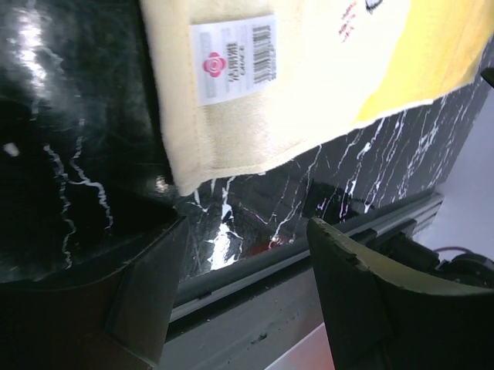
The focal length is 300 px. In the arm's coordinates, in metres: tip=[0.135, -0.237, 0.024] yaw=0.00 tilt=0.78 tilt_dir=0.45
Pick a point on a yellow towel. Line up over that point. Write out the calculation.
Yellow towel: at (446, 34)
Where the gripper would land: (215, 205)
Offset right in the picture ≈ 0.268 m
Offset up in the picture ≈ 0.074 m
Picture right, in the arm's axes = (cos(yaw), sin(yaw)) = (cos(0.00), sin(0.00)) = (1.000, 0.000)
Picture up, in the arm's axes = (-sin(yaw), cos(yaw)) = (0.000, 1.000)
Move = offset right × picture right + offset up × picture up = 0.268 × (1.000, 0.000) + 0.074 × (0.000, 1.000) = (0.268, 0.074) m
Target = tip + move = (0.135, -0.237) + (0.268, 0.074) = (0.403, -0.163) m
Distance to move = √(0.268² + 0.074²) = 0.278 m
Lined up before moving (within 0.02 m)? 0.278 ≥ 0.02, so no
